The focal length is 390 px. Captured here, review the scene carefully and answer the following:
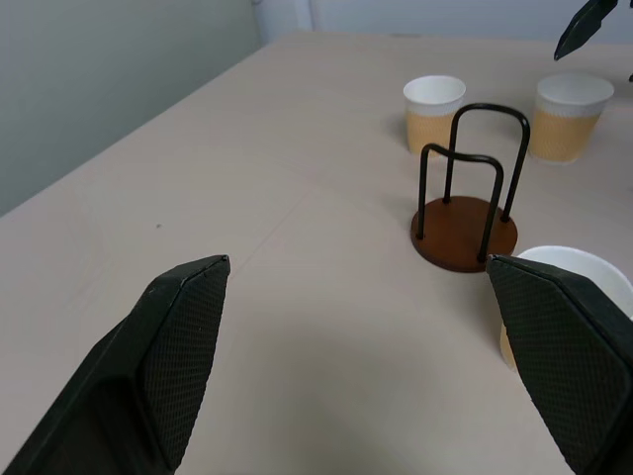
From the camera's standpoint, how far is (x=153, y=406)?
63mm

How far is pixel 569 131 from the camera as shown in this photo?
0.412 metres

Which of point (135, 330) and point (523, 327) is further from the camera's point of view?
point (523, 327)

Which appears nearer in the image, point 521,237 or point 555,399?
point 555,399

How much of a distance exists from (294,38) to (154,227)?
0.644 meters

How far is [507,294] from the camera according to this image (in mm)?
95

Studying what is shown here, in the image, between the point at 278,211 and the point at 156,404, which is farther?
the point at 278,211

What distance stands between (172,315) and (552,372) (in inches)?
2.86

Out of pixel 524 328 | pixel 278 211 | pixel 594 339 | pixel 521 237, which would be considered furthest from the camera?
pixel 278 211

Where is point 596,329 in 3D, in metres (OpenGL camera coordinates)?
(0.046, -0.015, -0.064)

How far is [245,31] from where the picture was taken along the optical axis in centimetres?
102.3

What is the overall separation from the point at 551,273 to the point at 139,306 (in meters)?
0.081

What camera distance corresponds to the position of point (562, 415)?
72 mm

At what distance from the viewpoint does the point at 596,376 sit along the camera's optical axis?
6.3cm

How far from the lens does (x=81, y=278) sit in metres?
0.440

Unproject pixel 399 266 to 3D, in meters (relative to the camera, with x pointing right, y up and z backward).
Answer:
(0.079, -0.027, -0.378)

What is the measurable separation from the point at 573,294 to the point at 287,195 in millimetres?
427

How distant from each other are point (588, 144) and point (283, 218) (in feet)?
1.218

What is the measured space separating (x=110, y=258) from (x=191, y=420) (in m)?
0.436

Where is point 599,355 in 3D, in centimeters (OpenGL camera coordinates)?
(4.6, -1.9, -6.3)

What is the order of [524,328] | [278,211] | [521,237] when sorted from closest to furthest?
[524,328]
[521,237]
[278,211]

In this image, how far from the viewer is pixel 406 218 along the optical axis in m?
0.422

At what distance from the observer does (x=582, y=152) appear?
43.9cm
